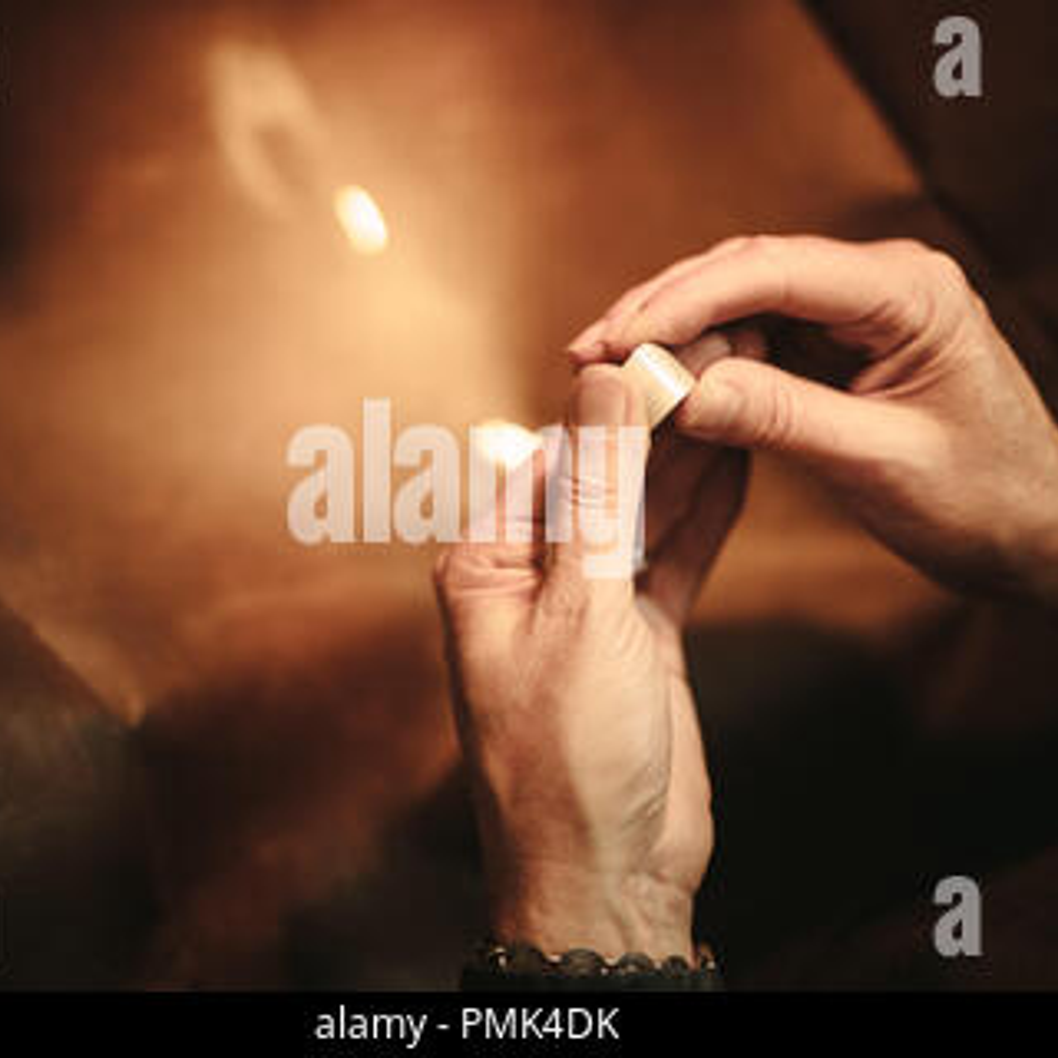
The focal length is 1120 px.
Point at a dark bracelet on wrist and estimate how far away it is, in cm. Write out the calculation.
Position in the image: (586, 970)
Opposite edges: (464, 970), (719, 973)
Size in pixels = √((719 - 464)² + (973 - 970)²) = 255 px
Physical size ≈ 6.9 cm
Depth = focal length · physical size / size in pixels = 1120 · 6.9 / 255 = 30.3 cm
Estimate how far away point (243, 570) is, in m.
0.415
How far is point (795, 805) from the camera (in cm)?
40.9
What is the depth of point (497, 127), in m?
0.420
